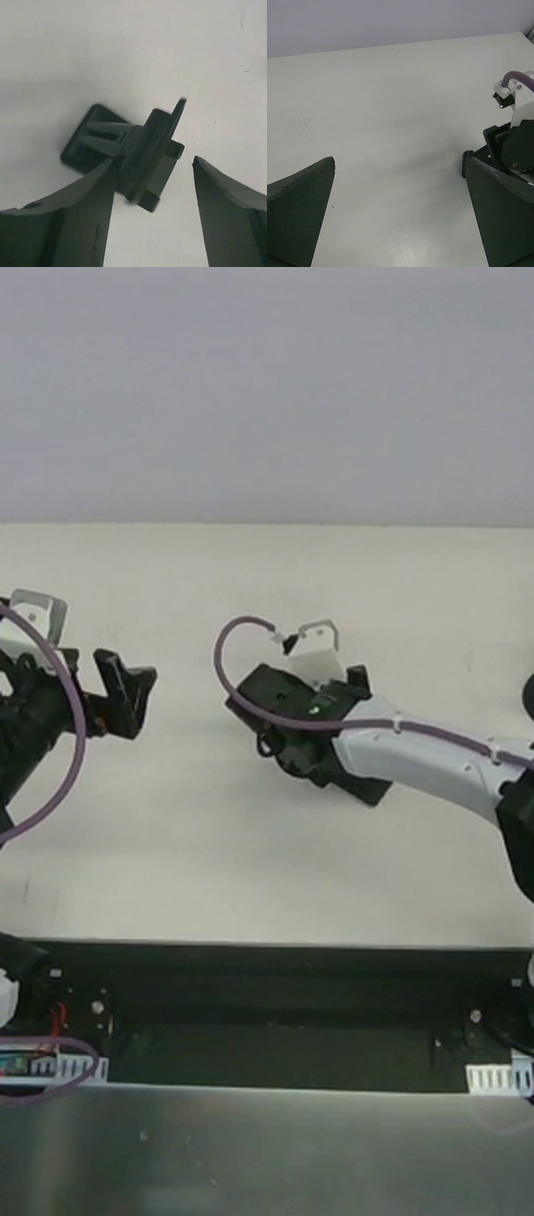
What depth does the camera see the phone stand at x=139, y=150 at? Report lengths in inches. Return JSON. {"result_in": 6}
